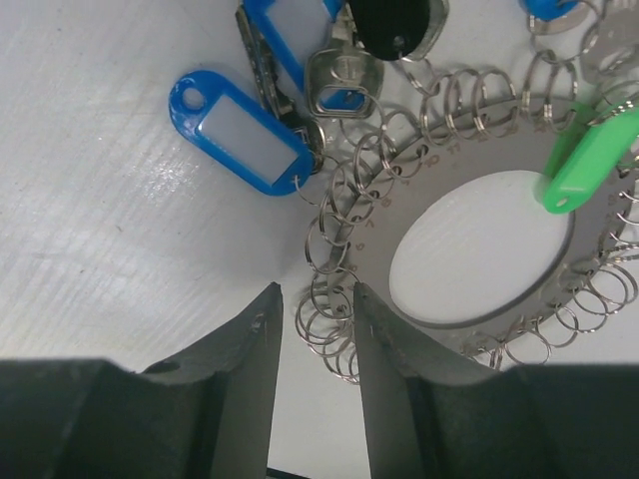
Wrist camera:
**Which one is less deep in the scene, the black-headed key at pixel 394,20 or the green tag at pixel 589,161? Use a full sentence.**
The nearer to the camera, of the black-headed key at pixel 394,20 and the green tag at pixel 589,161, is the black-headed key.

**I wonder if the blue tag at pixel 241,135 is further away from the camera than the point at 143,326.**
No

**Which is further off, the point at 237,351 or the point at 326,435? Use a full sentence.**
Of the pair the point at 237,351 and the point at 326,435, the one farther out is the point at 326,435.

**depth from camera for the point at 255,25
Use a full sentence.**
The range from the camera to the point at 255,25 is 10 centimetres.

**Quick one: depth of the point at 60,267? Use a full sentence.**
Looking through the camera, the point at 60,267 is about 14 centimetres away.

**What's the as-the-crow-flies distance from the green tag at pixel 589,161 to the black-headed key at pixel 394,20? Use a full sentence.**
Going straight from the green tag at pixel 589,161 to the black-headed key at pixel 394,20 covers 9 centimetres.

